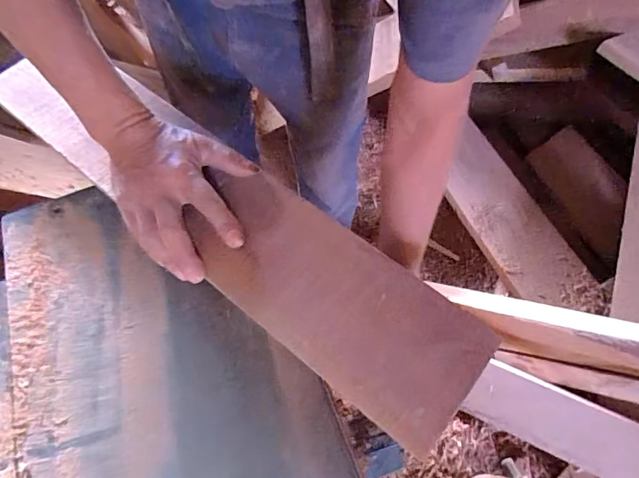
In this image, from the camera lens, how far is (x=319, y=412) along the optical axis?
0.40 meters

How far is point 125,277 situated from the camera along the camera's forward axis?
18.78 inches

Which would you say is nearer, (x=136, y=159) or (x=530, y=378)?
(x=136, y=159)

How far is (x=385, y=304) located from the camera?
392 millimetres

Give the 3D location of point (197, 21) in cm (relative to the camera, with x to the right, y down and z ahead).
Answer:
(-15.4, -28.1, 57.6)

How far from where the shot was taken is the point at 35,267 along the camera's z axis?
0.49 m

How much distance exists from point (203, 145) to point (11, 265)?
0.785 feet

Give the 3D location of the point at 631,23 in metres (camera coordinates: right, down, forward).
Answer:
(0.630, -0.435, 0.806)

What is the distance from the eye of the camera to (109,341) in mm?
449

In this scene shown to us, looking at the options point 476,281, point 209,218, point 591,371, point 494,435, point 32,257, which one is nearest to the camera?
point 209,218

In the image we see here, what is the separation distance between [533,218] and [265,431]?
845 mm

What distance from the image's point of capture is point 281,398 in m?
0.40

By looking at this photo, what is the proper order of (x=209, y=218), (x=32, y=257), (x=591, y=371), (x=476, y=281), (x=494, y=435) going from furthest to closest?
(x=476, y=281), (x=494, y=435), (x=591, y=371), (x=32, y=257), (x=209, y=218)

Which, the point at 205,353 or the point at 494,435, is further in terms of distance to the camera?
the point at 494,435

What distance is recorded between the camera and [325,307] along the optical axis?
397 millimetres

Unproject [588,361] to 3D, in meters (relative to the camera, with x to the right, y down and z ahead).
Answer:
(0.499, 0.229, 0.760)

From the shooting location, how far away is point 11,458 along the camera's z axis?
410mm

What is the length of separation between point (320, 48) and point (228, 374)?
0.41 m

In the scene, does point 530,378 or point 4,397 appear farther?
point 530,378

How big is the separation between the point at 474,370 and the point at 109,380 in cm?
33.4

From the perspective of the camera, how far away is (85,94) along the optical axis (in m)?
0.43

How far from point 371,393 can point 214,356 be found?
0.16 meters

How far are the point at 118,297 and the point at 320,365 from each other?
0.750 ft
